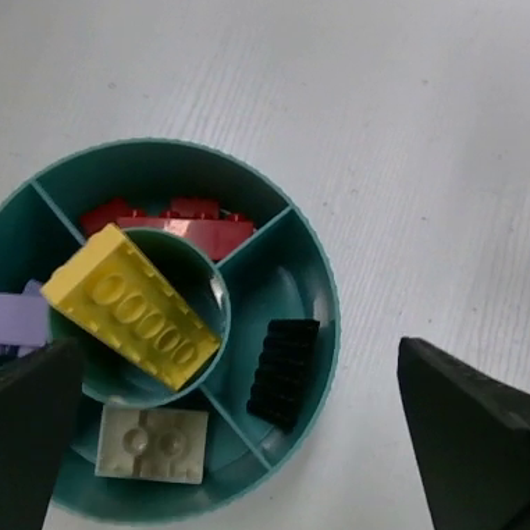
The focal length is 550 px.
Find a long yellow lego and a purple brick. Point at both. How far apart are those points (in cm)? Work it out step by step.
Long yellow lego: pixel (109, 290), depth ≈ 18.6 cm
Purple brick: pixel (0, 317), depth ≈ 20.8 cm
Gap in the image plane ≈ 4.9 cm
Depth gap = 20.8 − 18.6 = 2.2 cm
Straight-line distance = √(gap in the image plane² + depth gap²) = √(4.9² + 2.2²) = 5.4 cm
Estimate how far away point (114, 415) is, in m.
0.25
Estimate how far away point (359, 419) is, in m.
0.30
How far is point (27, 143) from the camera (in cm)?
31.2
